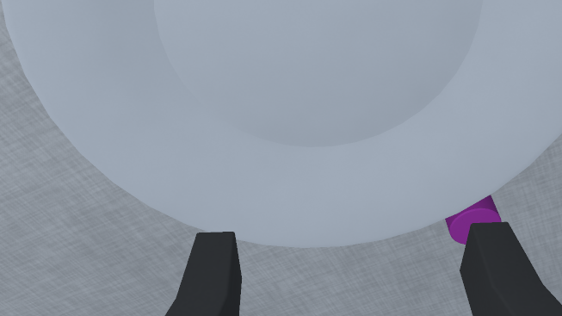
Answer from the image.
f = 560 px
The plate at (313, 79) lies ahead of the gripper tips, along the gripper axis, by 12.5cm.
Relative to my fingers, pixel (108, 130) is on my left.
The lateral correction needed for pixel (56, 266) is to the left.
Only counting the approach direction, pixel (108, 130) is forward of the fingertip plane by 11.0cm.
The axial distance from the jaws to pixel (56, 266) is 12.5cm.
